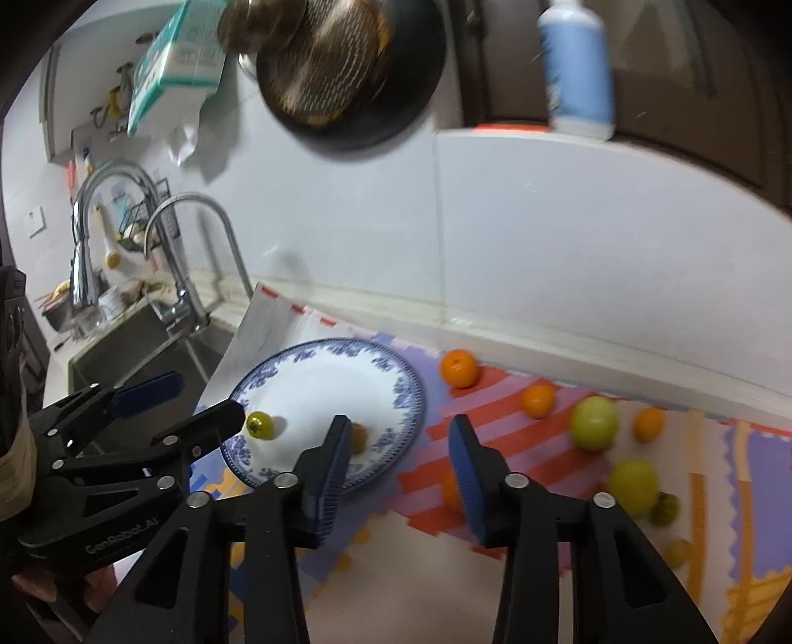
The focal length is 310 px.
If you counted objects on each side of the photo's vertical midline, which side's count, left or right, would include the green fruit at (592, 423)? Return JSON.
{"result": "right"}
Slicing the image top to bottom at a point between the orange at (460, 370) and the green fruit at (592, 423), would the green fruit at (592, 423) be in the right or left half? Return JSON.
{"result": "right"}
